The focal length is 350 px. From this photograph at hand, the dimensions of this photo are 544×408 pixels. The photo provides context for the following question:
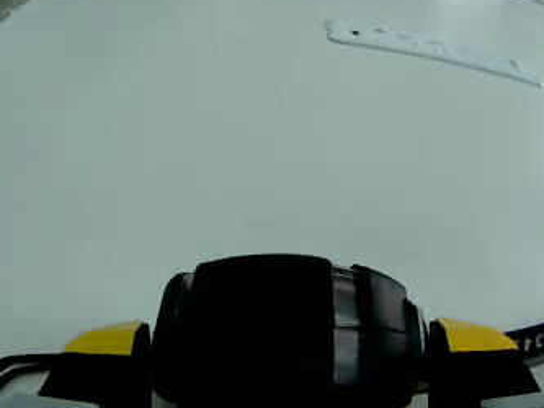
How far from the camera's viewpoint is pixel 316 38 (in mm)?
321

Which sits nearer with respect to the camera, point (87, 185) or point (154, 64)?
point (87, 185)

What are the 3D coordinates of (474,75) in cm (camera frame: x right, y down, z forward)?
(22.5, -13.9, 31.8)

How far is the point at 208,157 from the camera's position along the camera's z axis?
214 millimetres

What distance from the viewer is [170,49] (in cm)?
28.5

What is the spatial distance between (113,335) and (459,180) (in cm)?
23.0

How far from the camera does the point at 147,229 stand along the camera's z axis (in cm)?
18.1

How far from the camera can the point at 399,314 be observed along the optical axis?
8.3 cm

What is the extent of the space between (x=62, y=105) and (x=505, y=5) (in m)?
0.862

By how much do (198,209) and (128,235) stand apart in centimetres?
4.3

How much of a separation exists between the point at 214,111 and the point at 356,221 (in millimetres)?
126

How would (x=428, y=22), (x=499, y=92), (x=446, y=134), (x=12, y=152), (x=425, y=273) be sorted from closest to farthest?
(x=425, y=273) → (x=12, y=152) → (x=446, y=134) → (x=499, y=92) → (x=428, y=22)

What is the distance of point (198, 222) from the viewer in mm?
187

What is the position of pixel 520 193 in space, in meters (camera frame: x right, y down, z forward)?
(0.192, -0.002, 0.219)

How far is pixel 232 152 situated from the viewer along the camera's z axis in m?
0.219

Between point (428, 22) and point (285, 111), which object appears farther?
point (428, 22)

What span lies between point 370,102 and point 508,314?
7.58 inches

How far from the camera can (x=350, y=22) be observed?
35.5 cm

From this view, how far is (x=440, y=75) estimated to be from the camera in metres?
0.305

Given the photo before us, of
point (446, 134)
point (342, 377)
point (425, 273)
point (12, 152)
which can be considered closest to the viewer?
point (342, 377)

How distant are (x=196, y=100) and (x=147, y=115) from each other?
0.039 meters

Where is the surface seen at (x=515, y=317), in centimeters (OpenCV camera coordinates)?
(14.0, 7.3, 16.0)

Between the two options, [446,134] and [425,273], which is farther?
[446,134]
